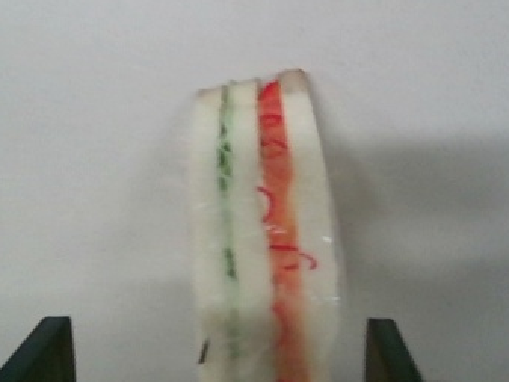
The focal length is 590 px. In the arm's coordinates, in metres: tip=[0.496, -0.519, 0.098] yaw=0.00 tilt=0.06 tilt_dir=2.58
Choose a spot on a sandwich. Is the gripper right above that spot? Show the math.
Sandwich: at (263, 290)
Spot straight below the gripper: (231, 304)
Gap right in the picture ≈ 0.010 m
Gap up in the picture ≈ 0.003 m
Picture right, in the arm's axes = (cos(yaw), sin(yaw)) = (cos(0.00), sin(0.00)) = (1.000, 0.000)
Picture up, in the arm's axes = (-sin(yaw), cos(yaw)) = (0.000, 1.000)
Move = gap right × picture right + gap up × picture up = 0.010 × (1.000, 0.000) + 0.003 × (0.000, 1.000) = (0.010, 0.003) m
Target = tip + move = (0.496, -0.519) + (0.010, 0.003) = (0.506, -0.516) m
Length of the move = √(0.010² + 0.003²) = 0.010 m
Lined up (within 0.02 m)? 0.010 < 0.02, so yes
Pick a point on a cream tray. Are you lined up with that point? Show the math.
Cream tray: at (6, 79)
Spot straight below the gripper: (231, 304)
Gap right in the picture ≈ -0.102 m
Gap up in the picture ≈ 0.070 m
Picture right, in the arm's axes = (cos(yaw), sin(yaw)) = (cos(0.00), sin(0.00)) = (1.000, 0.000)
Picture up, in the arm's axes = (-sin(yaw), cos(yaw)) = (0.000, 1.000)
Move = gap right × picture right + gap up × picture up = -0.102 × (1.000, 0.000) + 0.070 × (0.000, 1.000) = (-0.102, 0.070) m
Target = tip + move = (0.496, -0.519) + (-0.102, 0.070) = (0.394, -0.449) m
Length of the move = √((-0.102)² + 0.070²) = 0.124 m
Lined up (within 0.02 m)? 0.124 ≥ 0.02, so no
